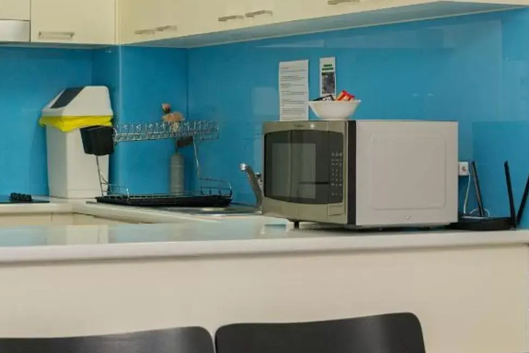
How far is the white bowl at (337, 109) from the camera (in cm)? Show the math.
Opposite edges: (308, 103), (360, 103)
True span ≈ 16.4 cm
Span in pixels = 360 − 308 = 52 px
Focal length ≈ 1380 px
Distance = focal length × true span ÷ span in pixels = 1380 × 16.4 ÷ 52 = 435.2 cm
